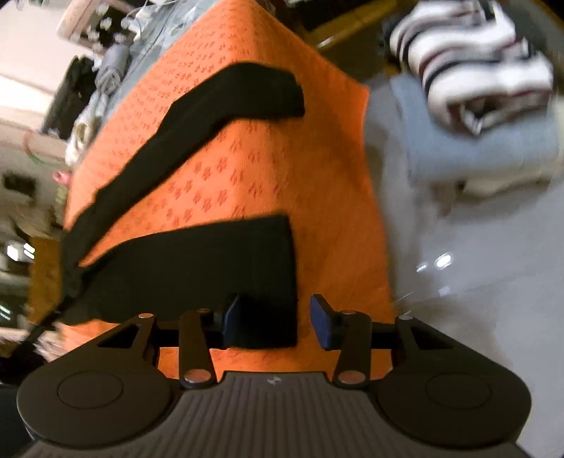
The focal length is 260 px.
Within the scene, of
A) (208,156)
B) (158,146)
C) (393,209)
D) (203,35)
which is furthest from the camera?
(393,209)

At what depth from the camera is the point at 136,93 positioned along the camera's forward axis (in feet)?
1.318

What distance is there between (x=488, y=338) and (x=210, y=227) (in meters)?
0.791

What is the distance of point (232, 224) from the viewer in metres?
0.178

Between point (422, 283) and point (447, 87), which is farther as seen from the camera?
point (422, 283)

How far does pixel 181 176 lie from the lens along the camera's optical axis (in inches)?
9.13

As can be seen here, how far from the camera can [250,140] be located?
19.2 centimetres

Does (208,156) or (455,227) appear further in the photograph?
(455,227)

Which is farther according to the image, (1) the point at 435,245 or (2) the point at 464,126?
(1) the point at 435,245

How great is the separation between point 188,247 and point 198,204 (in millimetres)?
36

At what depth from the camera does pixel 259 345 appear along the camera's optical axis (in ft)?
0.504

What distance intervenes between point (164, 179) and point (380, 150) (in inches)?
31.57

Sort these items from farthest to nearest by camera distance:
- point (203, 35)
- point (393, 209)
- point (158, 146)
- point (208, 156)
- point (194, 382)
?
point (393, 209)
point (203, 35)
point (158, 146)
point (208, 156)
point (194, 382)

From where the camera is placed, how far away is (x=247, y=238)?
0.561 ft

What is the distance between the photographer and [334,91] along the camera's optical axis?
473mm

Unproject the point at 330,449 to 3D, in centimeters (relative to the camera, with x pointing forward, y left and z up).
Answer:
(3.5, -1.0, -3.8)

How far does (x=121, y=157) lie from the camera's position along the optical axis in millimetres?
364

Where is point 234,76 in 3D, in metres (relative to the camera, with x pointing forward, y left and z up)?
(0.208, 0.039, 0.150)

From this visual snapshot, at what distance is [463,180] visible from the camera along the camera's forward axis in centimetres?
32.3

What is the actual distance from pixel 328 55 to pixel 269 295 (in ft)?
2.444

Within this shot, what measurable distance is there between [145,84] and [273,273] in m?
0.456

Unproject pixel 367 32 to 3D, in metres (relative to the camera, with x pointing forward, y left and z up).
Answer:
(0.546, -0.262, 0.589)

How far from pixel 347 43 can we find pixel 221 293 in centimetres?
76.5
